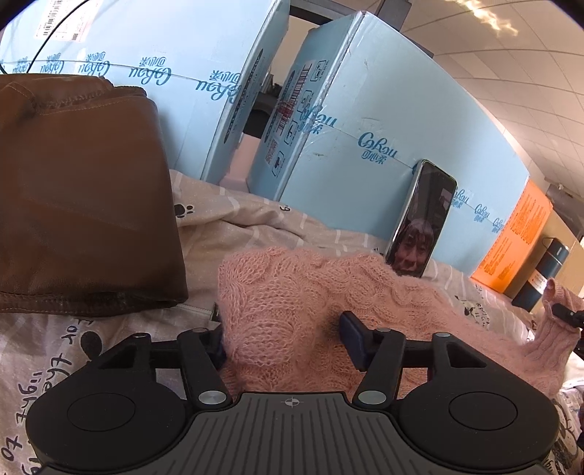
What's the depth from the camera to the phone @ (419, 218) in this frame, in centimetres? I'd say 31.6 cm.
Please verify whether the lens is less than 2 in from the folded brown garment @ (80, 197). no
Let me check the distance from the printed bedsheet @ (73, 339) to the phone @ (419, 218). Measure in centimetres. Approximately 35.4 cm.
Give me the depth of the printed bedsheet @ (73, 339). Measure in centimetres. 9.1 cm from the camera.
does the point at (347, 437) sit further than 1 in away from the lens yes
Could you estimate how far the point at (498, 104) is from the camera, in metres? It's roughly 2.868 m from the lens.
